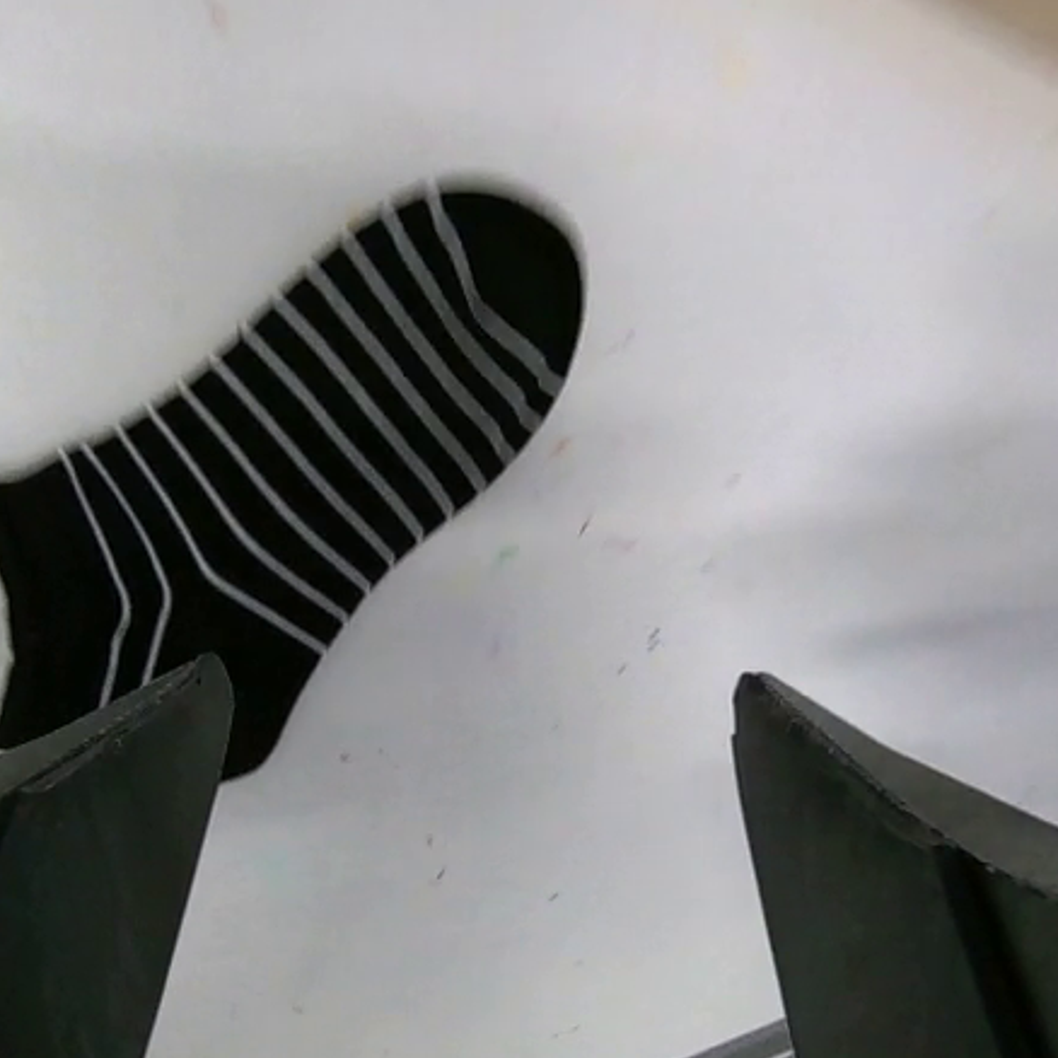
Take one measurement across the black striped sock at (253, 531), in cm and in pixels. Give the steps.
True size ≈ 19.6 cm
Opposite edges: (4, 702), (581, 309)
Size in the image = √((581 - 4)² + (702 - 309)²) = 698 px
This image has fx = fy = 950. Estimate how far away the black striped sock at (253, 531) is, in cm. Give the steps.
Depth = focal length · true size / size in the image = 950 · 19.6 / 698 = 26.7 cm
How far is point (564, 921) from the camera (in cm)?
33.8
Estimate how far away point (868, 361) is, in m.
0.36
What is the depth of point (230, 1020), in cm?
28.3
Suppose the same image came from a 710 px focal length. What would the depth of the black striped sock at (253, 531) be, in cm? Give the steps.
Depth = focal length · true size / size in the image = 710 · 19.6 / 698 = 19.9 cm
